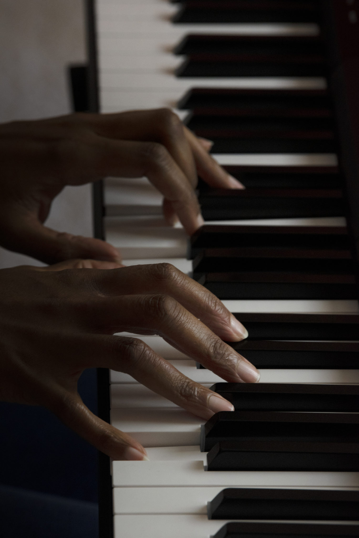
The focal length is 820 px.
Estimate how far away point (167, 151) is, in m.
0.481
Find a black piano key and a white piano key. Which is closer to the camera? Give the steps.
Black piano key: at (268, 238), depth ≈ 46.6 cm
White piano key: at (190, 83), depth ≈ 54.1 cm
Comparison: 46.6 < 54.1
Closer to the camera: black piano key
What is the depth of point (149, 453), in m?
0.396
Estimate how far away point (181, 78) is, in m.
0.543
